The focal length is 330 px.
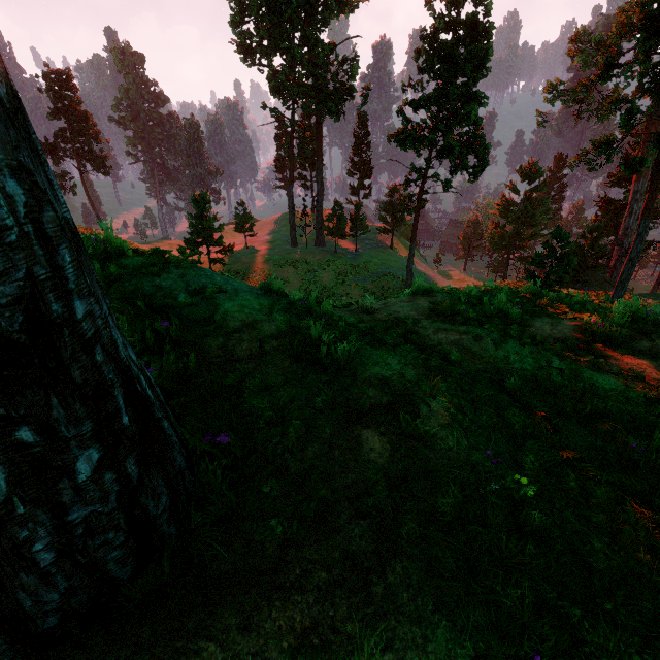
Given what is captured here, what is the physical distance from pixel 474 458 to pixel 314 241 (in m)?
48.9

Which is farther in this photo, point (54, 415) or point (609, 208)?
point (609, 208)

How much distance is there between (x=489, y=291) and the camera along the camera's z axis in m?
9.61

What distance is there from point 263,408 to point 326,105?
39.6 meters

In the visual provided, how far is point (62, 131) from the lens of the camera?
48.6m

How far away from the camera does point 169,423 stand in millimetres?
2096

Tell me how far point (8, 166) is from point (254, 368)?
8.41ft

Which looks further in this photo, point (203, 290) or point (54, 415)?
point (203, 290)

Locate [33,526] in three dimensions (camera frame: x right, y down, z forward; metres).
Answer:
(-1.24, 0.82, 1.38)

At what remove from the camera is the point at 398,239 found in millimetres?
53531

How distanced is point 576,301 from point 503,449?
7691mm

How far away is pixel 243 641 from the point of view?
164cm

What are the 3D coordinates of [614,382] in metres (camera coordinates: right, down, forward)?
(3.54, 0.65, 4.12)

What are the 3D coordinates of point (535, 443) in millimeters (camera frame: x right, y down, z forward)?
(1931, 1070, 3098)

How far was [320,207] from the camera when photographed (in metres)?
43.2

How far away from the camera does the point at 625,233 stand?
35.9 metres

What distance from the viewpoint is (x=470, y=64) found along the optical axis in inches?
874

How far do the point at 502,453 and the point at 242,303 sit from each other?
3.48 meters

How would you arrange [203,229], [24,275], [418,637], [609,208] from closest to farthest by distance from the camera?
[24,275], [418,637], [203,229], [609,208]

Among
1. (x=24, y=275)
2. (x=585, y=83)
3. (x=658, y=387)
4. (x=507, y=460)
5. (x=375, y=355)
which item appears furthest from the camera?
(x=585, y=83)

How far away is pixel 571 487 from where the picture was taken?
104 inches

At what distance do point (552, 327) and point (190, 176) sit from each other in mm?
90395

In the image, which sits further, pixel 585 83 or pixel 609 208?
pixel 609 208
